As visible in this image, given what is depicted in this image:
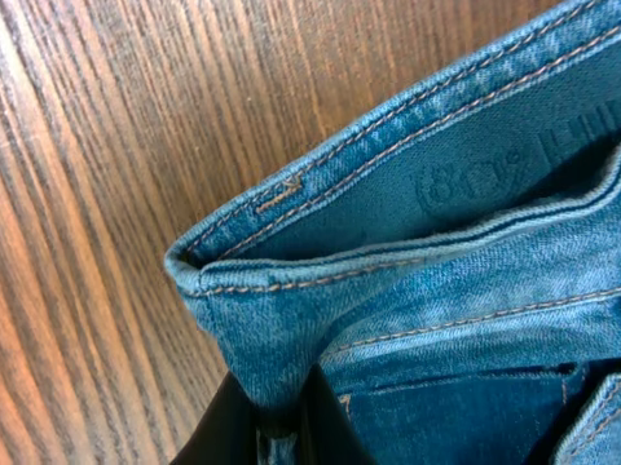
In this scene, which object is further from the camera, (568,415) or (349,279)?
(568,415)

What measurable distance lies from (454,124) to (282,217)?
0.042m

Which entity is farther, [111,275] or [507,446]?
[507,446]

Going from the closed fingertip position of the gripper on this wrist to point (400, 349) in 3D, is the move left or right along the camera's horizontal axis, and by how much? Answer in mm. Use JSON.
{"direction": "right", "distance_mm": 30}

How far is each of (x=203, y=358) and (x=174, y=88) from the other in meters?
0.064

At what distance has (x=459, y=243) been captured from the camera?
98mm

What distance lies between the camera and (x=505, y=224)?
0.323ft

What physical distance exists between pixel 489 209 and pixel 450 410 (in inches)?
2.18

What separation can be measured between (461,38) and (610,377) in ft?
0.322

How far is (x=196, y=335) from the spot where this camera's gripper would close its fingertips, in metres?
0.023

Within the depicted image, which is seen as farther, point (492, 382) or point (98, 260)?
point (492, 382)

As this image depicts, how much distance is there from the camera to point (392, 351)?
0.348 feet

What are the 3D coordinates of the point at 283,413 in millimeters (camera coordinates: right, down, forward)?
(-5, 34, 77)

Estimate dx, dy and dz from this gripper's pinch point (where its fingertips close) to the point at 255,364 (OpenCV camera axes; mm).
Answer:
(-3, -8, -14)

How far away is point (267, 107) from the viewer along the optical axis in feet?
0.283

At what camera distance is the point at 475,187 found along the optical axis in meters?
0.098

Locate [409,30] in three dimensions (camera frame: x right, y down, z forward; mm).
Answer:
(20, -41, 86)

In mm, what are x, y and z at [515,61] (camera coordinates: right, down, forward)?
(42, -35, 89)

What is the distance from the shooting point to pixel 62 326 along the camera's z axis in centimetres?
9.5

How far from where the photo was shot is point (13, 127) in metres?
0.080

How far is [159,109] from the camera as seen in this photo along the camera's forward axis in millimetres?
83

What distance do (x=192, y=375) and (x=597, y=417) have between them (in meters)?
0.113

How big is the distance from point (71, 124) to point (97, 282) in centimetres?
3.5

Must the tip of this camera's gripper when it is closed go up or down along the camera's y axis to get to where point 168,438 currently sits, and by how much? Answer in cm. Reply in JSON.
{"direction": "down", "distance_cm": 2.2}

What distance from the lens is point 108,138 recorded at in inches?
3.28
